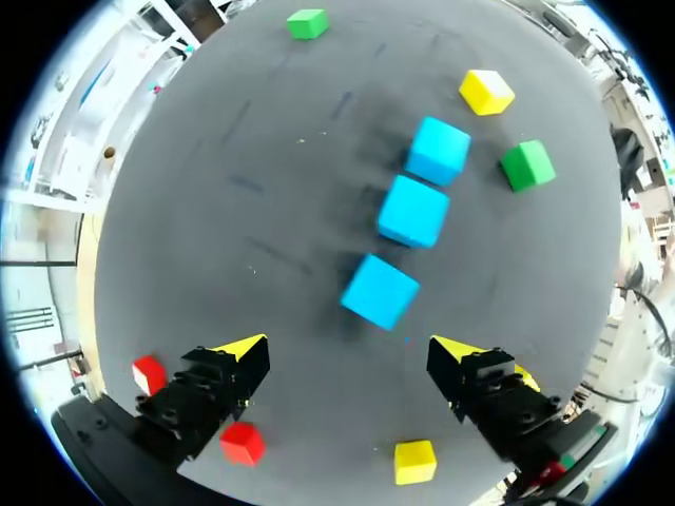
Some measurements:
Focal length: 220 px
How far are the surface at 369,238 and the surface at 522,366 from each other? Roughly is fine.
7 inches

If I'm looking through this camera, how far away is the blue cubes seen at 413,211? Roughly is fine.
4 inches

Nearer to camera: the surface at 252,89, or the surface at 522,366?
The surface at 522,366

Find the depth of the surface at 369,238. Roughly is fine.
6 inches

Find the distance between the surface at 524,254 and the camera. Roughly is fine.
5 inches

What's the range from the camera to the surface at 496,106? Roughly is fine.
5 inches

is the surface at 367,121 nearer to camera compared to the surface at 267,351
No

